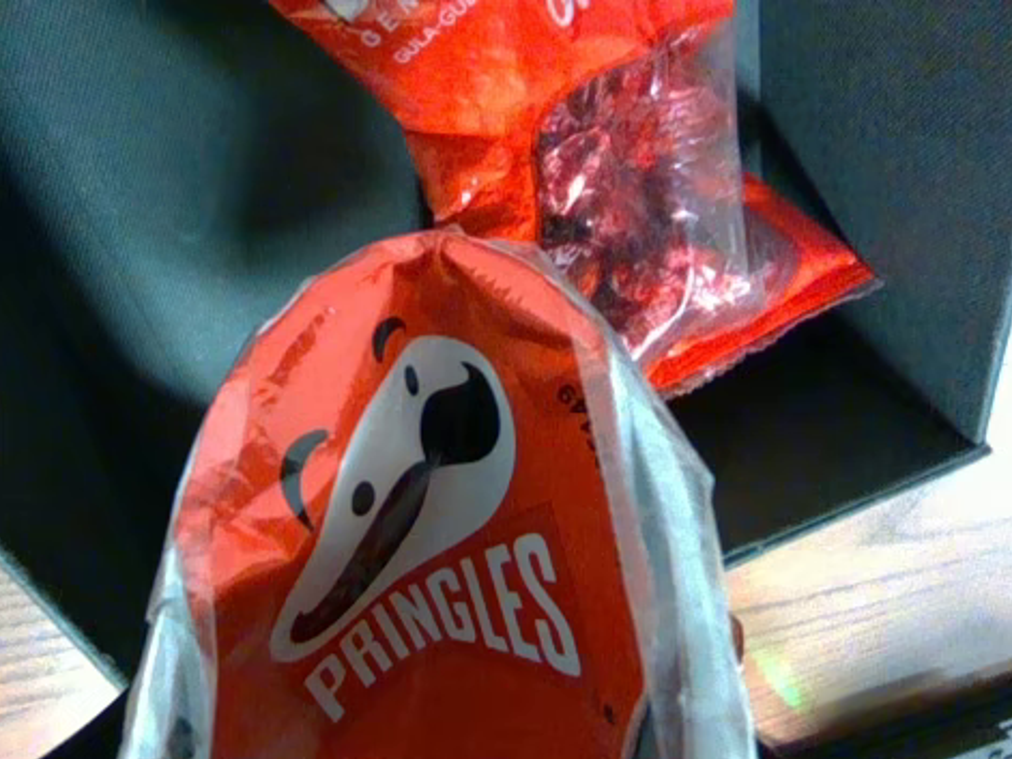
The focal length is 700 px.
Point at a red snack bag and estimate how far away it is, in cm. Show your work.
Position in the image: (441, 600)
Endpoints: (177, 503), (707, 503)
Size in pixels = 707 - 177 = 530 px
Real size ≈ 5.5 cm
Distance = focal length · real size / size in pixels = 700 · 5.5 / 530 = 7.3 cm
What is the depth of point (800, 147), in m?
0.169
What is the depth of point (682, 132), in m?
0.138
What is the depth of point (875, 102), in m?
0.143
